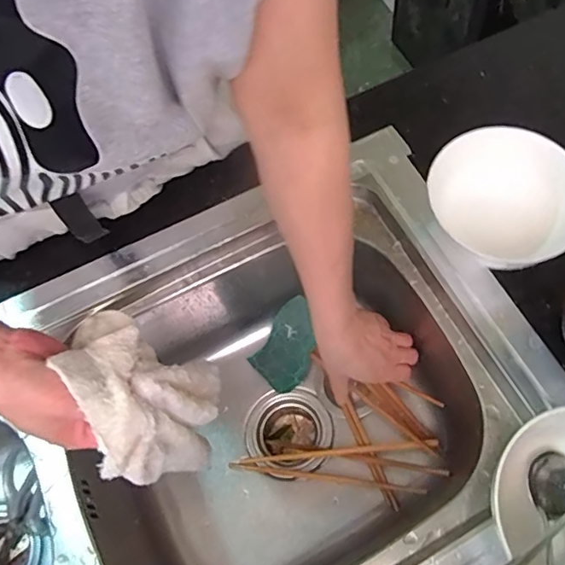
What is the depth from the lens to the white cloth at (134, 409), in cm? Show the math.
Edge pixels: (130, 317), (130, 483)
Actual size across the view ≈ 14.3 cm
Size in pixels = 483 − 317 = 166 px
Focal length ≈ 510 px
Distance = focal length × actual size / size in pixels = 510 × 14.3 / 166 = 43.9 cm
